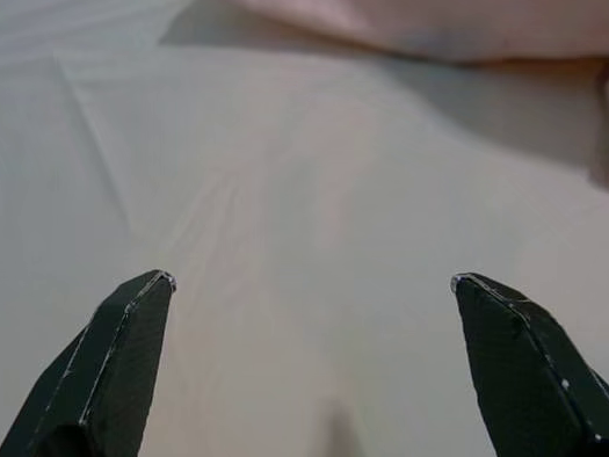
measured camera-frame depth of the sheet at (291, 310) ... 20.4 centimeters.
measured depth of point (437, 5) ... 28.0 centimeters.
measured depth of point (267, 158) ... 27.9 centimeters.
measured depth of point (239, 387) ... 18.4 centimeters.
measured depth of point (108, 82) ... 40.2 centimeters.
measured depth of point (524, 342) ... 8.1 centimeters.
